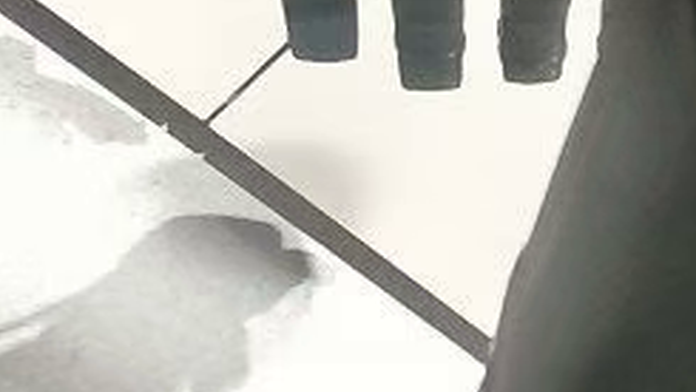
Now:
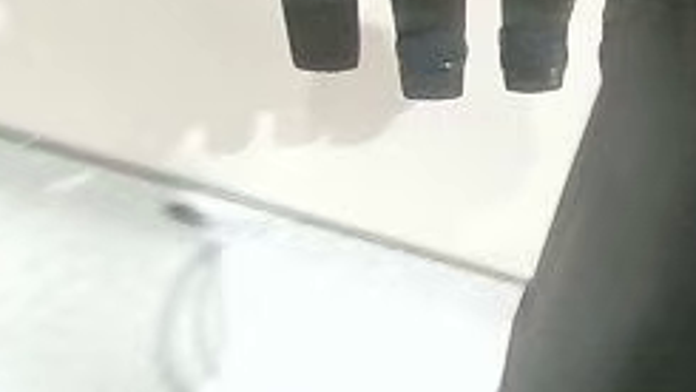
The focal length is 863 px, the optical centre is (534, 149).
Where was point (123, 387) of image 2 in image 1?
[201, 381]
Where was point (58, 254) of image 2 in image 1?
[184, 241]
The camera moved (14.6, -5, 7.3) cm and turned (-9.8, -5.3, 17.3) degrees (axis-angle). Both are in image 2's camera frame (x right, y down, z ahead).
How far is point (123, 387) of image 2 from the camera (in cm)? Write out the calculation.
Match in image 1: (201, 381)
Lens distortion: small
Without the rotation = (201, 381) rotated by (9.8, 5.3, -17.3) degrees = (356, 297)
Parallax in x = 356 - 123 = 233 px
Pixels from centre = 356 - 534 = -178 px
Depth = (focal length * move right - pixels from centre * move ahead) / parallax = (863 * 14.6 - (-178) * 7.3) / 233 = (12599.8 - (-1299.4)) / 233 = 13899.2 / 233 = 59.7 cm
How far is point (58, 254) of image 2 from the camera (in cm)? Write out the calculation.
Match in image 1: (184, 241)
Lens distortion: small
Without the rotation = (184, 241) rotated by (9.8, 5.3, -17.3) degrees = (296, 179)
Parallax in x = 296 - 58 = 238 px
Pixels from centre = 296 - 534 = -238 px
Depth = (focal length * move right - pixels from centre * move ahead) / parallax = (863 * 14.6 - (-238) * 7.3) / 238 = (12599.8 - (-1737.4)) / 238 = 14337.2 / 238 = 60.2 cm
